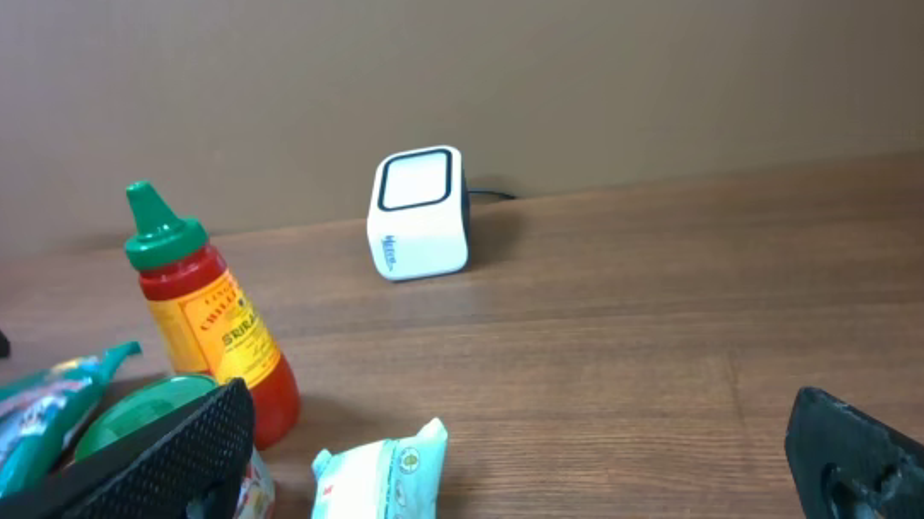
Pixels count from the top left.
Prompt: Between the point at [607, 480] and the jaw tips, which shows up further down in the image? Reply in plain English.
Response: In the image, the point at [607, 480] appears further down.

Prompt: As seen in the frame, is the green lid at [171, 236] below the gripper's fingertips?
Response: No.

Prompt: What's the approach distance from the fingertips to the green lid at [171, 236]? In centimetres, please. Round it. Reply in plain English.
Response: Looking down the gripper's axis, the fingertips are behind the green lid at [171, 236] by 20 centimetres.

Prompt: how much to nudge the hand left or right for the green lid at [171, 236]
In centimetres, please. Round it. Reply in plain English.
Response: The lateral offset of the green lid at [171, 236] from the gripper fingertips is 19 centimetres left.

